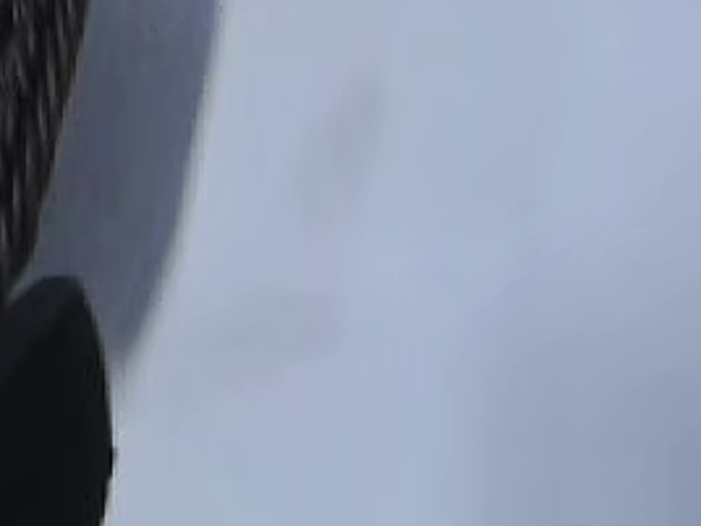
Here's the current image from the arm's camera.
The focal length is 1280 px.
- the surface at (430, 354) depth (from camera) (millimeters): 419
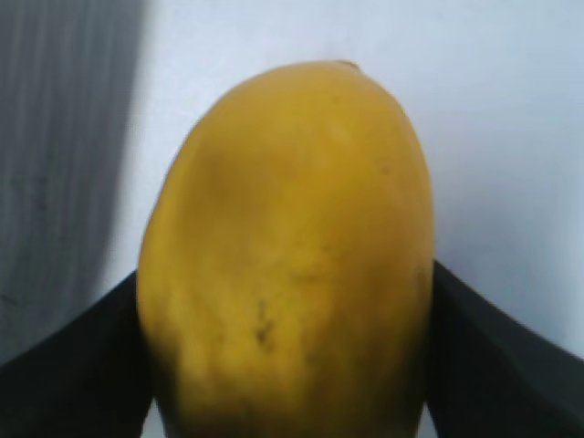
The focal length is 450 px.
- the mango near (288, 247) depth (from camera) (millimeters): 70
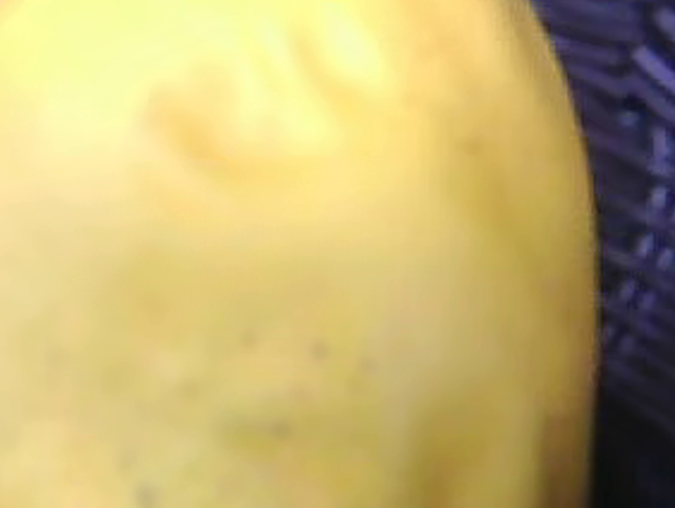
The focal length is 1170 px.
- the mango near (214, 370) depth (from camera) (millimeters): 75
